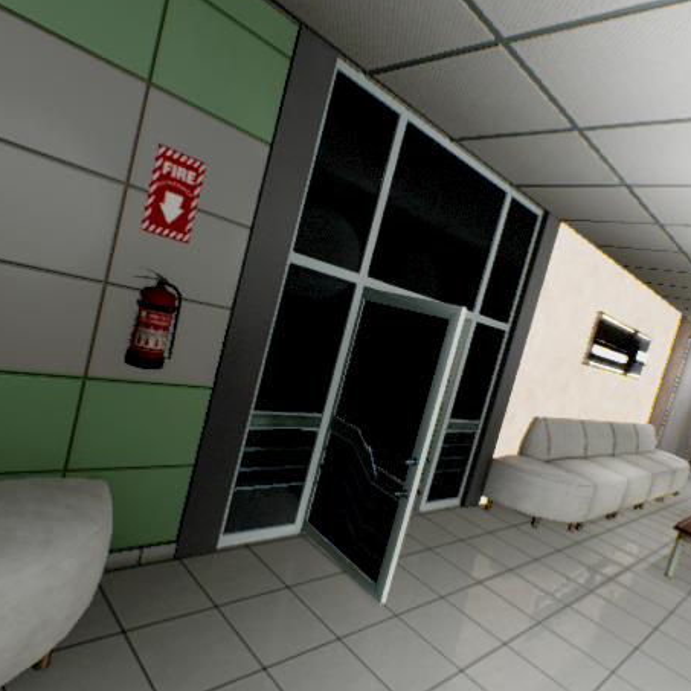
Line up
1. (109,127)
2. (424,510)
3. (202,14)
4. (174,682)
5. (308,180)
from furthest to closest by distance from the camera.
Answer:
(424,510)
(308,180)
(202,14)
(109,127)
(174,682)

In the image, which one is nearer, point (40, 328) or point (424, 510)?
point (40, 328)

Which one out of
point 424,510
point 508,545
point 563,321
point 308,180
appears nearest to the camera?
point 308,180

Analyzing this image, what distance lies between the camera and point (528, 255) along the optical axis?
514 centimetres

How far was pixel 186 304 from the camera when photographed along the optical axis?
2.80 m

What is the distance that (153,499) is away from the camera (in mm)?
2934

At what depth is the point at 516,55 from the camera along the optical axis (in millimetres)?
2569

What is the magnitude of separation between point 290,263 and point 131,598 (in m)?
2.14

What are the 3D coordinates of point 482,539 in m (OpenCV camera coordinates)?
(1.31, 1.85, 4.59)

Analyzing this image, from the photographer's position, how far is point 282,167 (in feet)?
9.74

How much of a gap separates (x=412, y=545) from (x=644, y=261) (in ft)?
15.1

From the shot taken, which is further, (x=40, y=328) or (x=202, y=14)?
(x=202, y=14)

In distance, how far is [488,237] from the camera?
4.63 metres

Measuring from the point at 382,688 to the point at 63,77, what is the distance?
128 inches

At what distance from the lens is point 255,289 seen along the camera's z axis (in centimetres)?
303

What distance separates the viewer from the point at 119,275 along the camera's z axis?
99.6 inches

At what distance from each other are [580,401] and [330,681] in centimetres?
574

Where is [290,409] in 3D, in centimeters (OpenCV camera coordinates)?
(-39, 46, 351)

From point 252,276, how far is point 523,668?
285cm

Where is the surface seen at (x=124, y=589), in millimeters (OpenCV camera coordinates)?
(-1209, 1338, 2690)

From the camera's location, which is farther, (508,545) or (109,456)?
(508,545)

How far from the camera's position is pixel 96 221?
94.8 inches

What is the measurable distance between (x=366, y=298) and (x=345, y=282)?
0.22 metres
